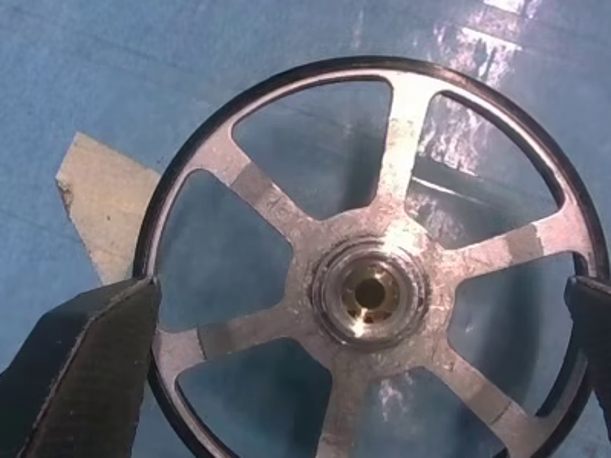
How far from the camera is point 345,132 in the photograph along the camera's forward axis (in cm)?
14.0

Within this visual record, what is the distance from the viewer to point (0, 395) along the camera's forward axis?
0.065m

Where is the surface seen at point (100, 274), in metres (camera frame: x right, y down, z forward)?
(-0.046, 0.010, 0.134)

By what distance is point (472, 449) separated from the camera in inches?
5.05

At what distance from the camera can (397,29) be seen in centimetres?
14.4

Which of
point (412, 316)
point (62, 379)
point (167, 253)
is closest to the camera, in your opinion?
point (62, 379)

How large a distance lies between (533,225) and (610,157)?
50mm

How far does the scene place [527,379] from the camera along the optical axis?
131 mm

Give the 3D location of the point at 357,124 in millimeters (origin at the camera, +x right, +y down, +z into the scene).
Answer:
(12, -24, 141)

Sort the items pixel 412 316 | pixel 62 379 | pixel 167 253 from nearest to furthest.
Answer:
1. pixel 62 379
2. pixel 412 316
3. pixel 167 253

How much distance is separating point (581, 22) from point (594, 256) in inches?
2.72

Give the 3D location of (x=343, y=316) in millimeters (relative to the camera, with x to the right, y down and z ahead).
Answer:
(6, 15, 102)

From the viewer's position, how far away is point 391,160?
0.106 meters

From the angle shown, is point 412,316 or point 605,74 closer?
point 412,316

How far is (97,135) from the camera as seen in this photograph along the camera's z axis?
0.140 metres

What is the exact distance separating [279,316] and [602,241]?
0.192 ft

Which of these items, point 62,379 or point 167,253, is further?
point 167,253

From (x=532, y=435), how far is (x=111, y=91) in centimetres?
11.6

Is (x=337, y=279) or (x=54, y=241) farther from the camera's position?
(x=54, y=241)

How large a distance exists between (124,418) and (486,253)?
6.4 centimetres

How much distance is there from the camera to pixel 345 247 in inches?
4.03

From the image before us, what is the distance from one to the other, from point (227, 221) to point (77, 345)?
0.220 feet

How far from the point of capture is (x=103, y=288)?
92mm
